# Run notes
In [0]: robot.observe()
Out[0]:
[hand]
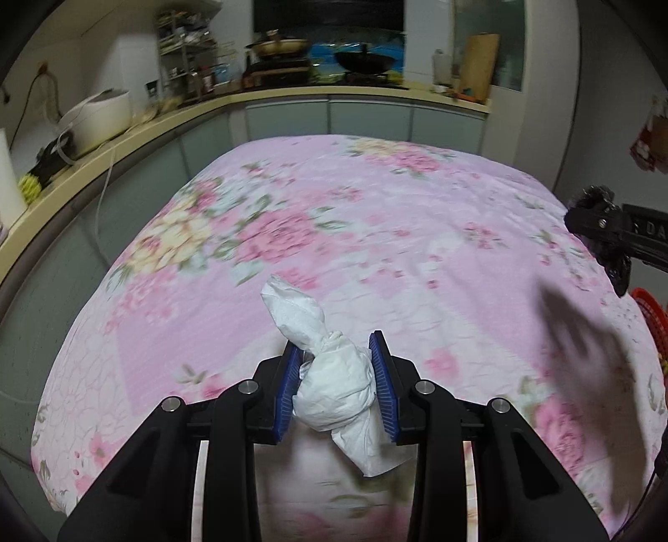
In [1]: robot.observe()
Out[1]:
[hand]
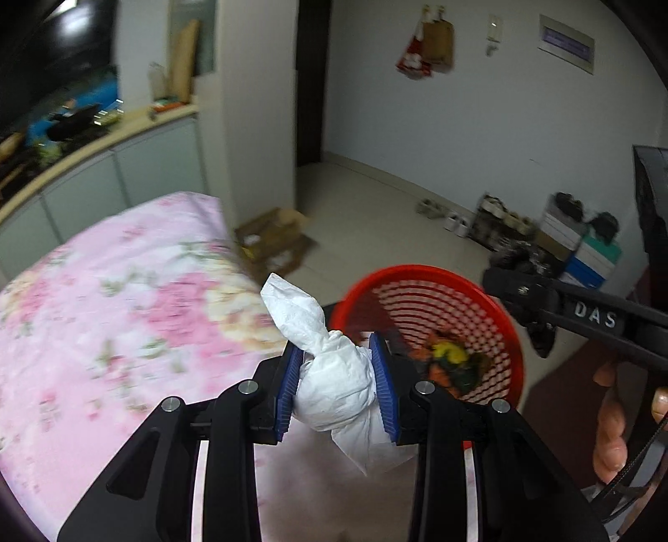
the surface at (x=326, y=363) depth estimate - 9.4 centimetres
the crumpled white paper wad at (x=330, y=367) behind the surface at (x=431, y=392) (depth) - 2.3 centimetres
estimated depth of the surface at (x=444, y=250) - 140.8 centimetres
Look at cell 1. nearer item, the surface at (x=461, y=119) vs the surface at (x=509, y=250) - the surface at (x=509, y=250)
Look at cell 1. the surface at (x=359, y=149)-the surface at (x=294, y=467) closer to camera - the surface at (x=294, y=467)
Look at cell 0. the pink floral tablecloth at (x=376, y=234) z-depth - 23.6 centimetres
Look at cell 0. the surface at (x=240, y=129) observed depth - 96.1 centimetres
